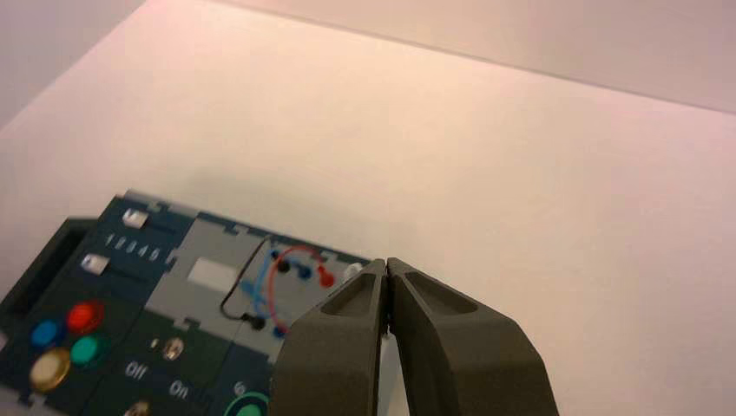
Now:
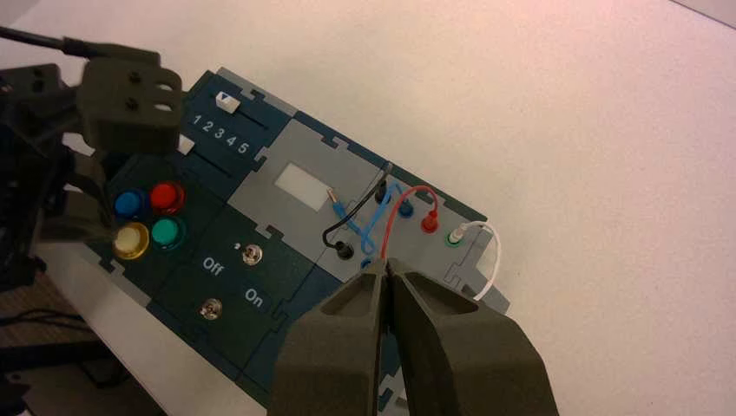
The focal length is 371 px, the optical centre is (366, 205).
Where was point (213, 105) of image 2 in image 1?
[122, 224]
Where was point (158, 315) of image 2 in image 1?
out of view
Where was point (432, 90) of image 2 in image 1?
[324, 168]
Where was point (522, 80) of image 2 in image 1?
[395, 143]
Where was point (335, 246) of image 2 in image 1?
[247, 321]
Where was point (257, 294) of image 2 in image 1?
[182, 385]
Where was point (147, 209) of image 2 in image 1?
[65, 333]
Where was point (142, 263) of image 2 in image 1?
[64, 386]
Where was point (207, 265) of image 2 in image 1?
[130, 371]
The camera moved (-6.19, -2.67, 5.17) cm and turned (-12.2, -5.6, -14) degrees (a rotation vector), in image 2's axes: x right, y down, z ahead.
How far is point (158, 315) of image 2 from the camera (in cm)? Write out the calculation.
Same point in image 1: out of view, so can't triangulate
Depth ≈ 30.0 cm
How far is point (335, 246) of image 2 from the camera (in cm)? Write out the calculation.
Same point in image 1: (247, 321)
Lens distortion: small
With the camera's turn undone = (247, 321) rotated by (12.2, 5.6, 14) degrees = (275, 212)
Disparity in x = 275 − 335 = -60 px
Pixels from centre = 275 − 366 = -91 px
Depth = (focal length × move right − pixels from centre × move ahead) / disparity = (371 × (-6.19) − (-91) × 5.17) / (-60) = (-2296.49 − (-470.47)) / (-60) = -1826.02 / (-60) = 30.4 cm
